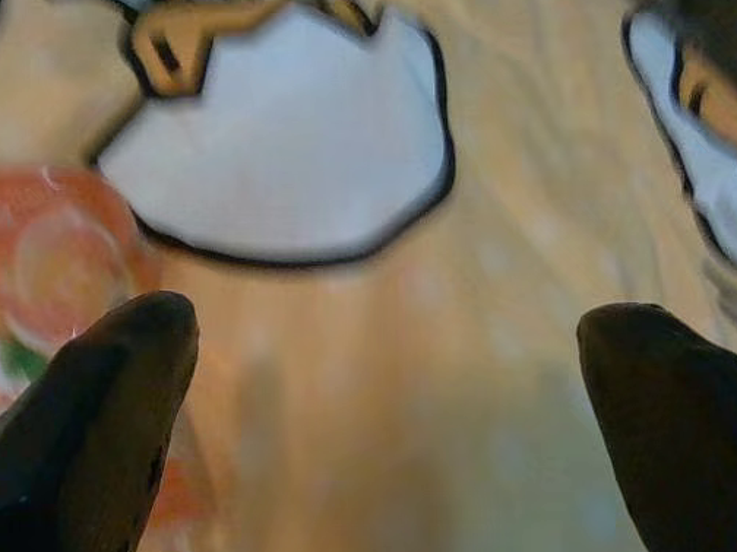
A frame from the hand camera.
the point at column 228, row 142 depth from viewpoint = 217 mm
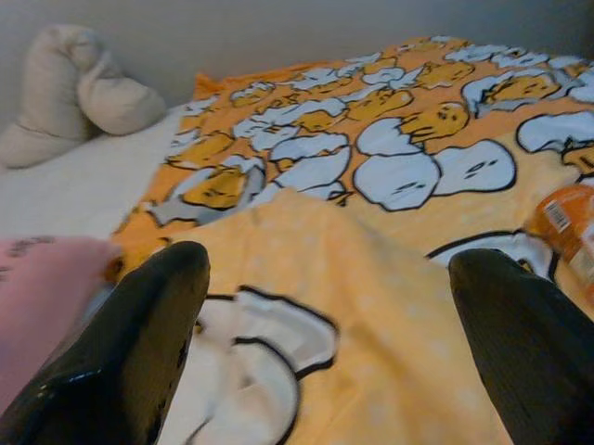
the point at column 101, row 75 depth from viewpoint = 1132 mm
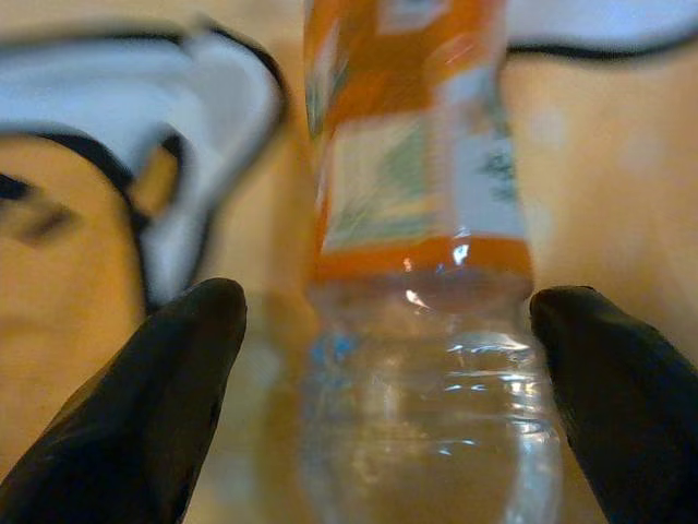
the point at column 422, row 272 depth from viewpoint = 84 mm
